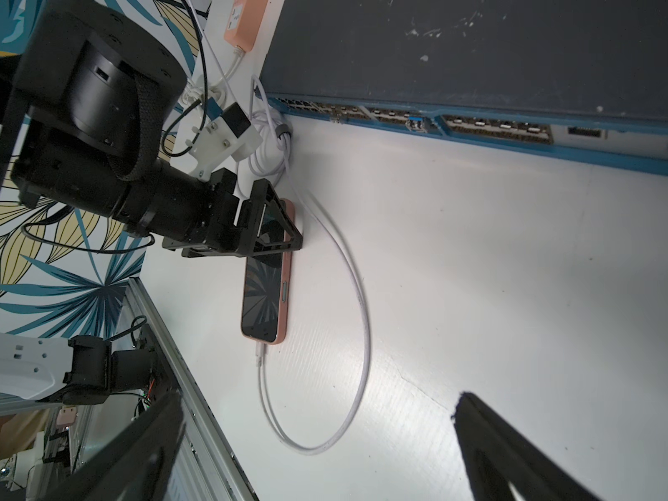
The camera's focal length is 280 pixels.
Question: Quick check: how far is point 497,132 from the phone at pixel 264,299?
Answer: 253 mm

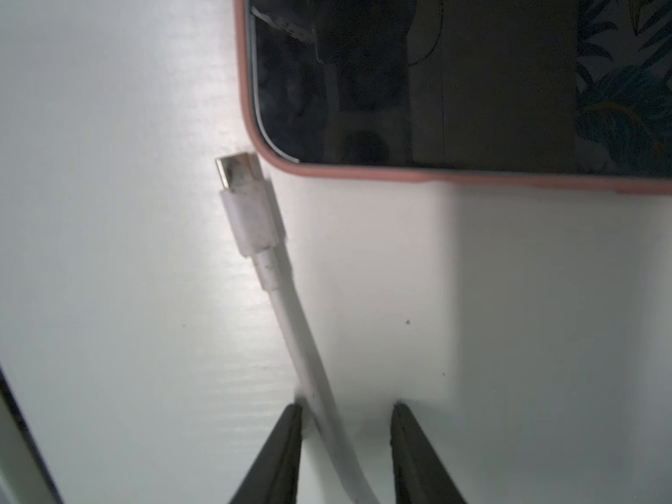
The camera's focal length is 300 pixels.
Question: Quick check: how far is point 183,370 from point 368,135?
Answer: 87 mm

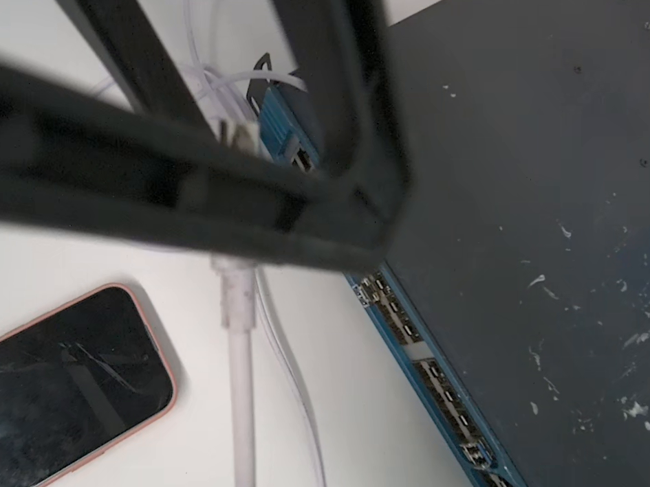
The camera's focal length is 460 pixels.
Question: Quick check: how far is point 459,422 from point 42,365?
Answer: 228 mm

